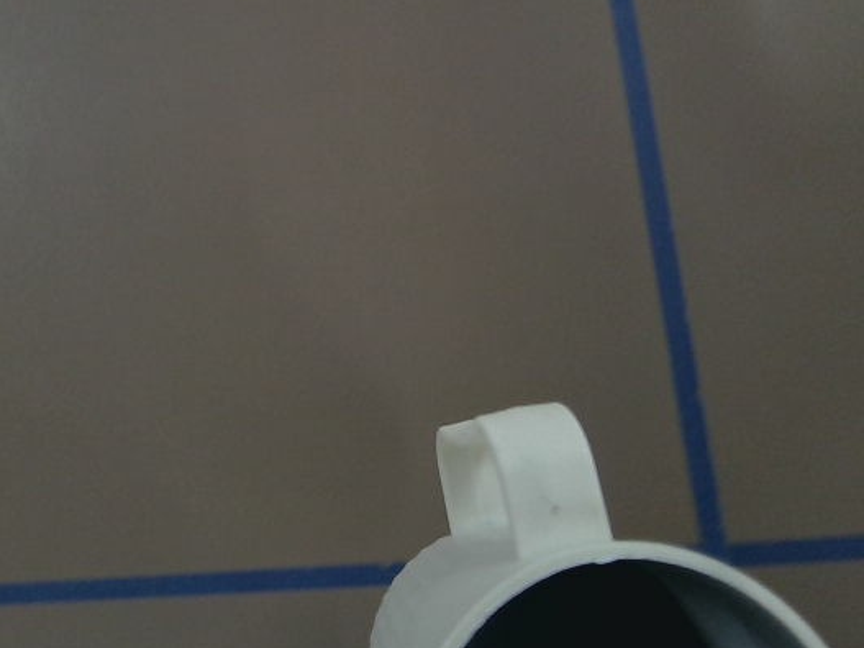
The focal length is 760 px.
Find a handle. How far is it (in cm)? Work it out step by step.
Position in the image: (530, 442)
Edge pixels: (506, 411), (535, 554)
Apparent span = sqrt((535 - 506)^2 + (554 - 411)^2) = 146 px
Physical span ≈ 2.8 cm
Distance = focal length * physical span / apparent span = 760 * 2.8 / 146 = 14.6 cm
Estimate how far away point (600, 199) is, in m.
0.341
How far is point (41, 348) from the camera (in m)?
0.372
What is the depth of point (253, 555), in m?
0.343
